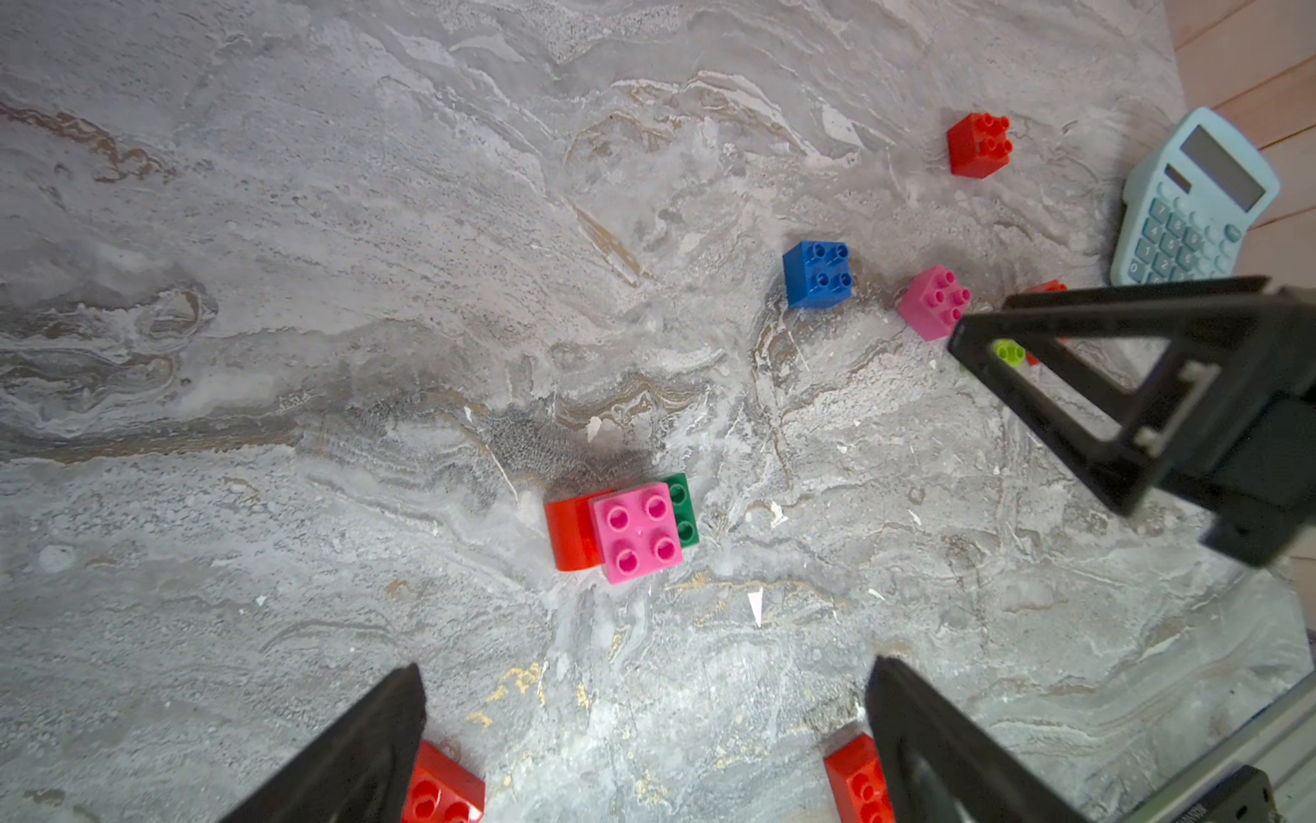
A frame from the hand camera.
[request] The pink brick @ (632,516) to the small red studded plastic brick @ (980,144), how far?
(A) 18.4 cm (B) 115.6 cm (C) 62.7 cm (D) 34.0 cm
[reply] D
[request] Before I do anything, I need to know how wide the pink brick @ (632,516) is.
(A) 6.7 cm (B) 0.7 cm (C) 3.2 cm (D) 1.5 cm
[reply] C
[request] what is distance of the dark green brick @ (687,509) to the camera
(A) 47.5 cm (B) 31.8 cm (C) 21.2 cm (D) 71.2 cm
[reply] C
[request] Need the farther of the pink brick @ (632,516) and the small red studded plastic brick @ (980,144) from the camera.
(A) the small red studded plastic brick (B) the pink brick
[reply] A
